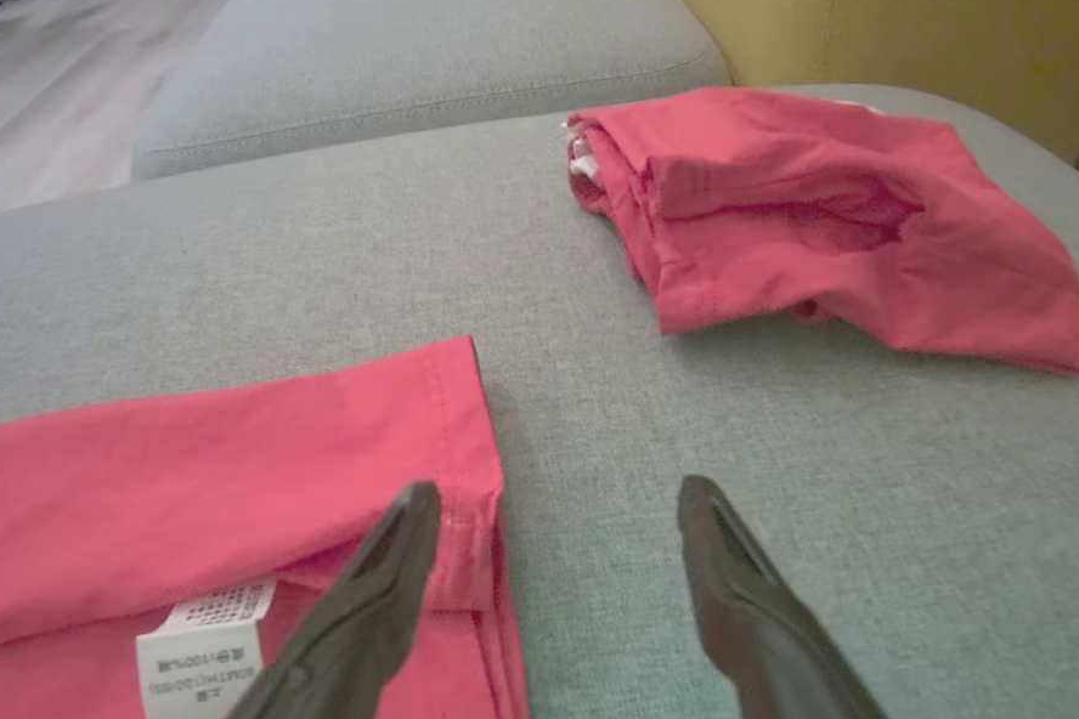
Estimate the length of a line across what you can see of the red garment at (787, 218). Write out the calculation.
Actual span ≈ 17.9 cm
Edge pixels: (579, 199), (1063, 245)
Apparent span = √((1063 - 579)² + (245 - 199)²) = 486 px
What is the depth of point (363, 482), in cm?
16.1
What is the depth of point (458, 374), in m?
0.179
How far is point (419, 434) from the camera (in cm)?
16.9
